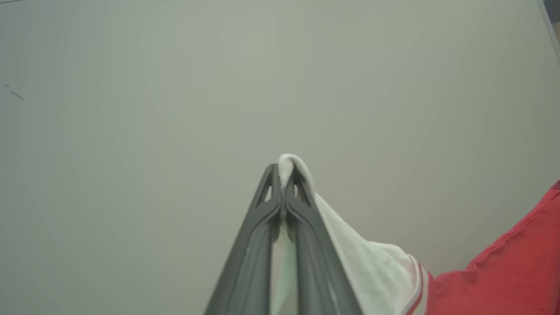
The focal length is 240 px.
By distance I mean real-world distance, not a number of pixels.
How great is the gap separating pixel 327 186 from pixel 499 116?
13.15 inches

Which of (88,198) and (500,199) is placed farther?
(500,199)

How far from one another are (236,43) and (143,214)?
0.296m

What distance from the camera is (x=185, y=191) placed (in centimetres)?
36.4

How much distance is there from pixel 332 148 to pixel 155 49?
0.926ft

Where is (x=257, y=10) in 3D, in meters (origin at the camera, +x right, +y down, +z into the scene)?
(-0.031, -0.205, 0.324)

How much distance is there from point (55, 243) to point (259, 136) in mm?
365

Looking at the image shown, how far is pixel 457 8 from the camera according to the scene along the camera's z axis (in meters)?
0.380

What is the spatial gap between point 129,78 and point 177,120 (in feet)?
0.274

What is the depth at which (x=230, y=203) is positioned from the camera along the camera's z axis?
1.222 ft

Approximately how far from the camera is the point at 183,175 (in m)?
0.361

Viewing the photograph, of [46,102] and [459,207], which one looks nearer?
[46,102]

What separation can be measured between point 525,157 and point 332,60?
393 mm

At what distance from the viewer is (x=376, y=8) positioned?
0.352 meters

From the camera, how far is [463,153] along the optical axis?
15.58 inches

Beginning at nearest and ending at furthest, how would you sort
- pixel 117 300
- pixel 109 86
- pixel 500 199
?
pixel 109 86 < pixel 117 300 < pixel 500 199

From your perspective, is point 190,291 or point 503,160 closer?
point 190,291

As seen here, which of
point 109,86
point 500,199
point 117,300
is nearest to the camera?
point 109,86

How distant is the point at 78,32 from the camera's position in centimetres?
29.9

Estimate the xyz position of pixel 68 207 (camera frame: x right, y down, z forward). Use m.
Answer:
(-0.332, 0.078, 0.354)

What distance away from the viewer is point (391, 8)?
35.7 centimetres

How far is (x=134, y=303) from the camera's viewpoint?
356mm

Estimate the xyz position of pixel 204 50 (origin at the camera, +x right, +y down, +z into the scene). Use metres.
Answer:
(-0.108, -0.155, 0.334)
